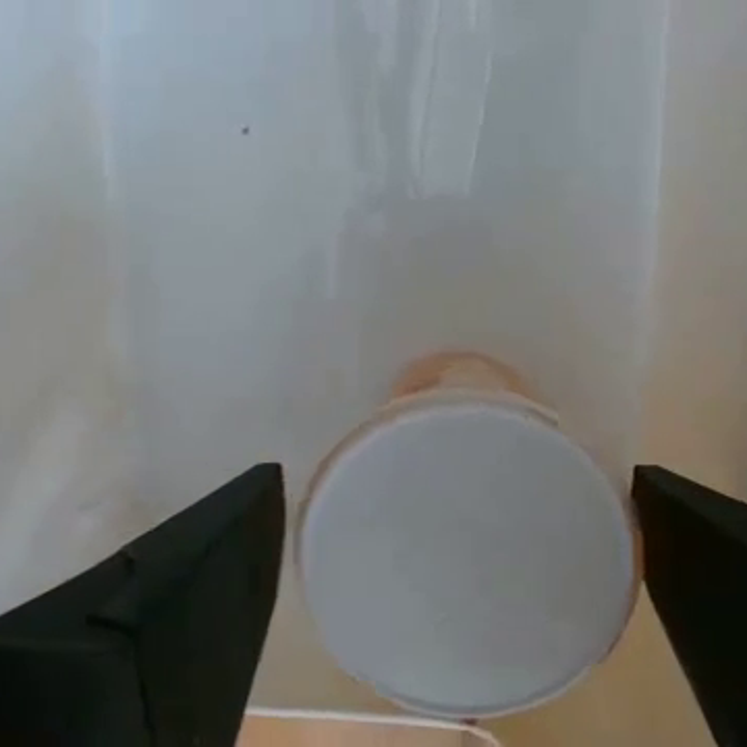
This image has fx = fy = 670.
Is the pill bottle more than 4 in wide, edge to edge?
No.
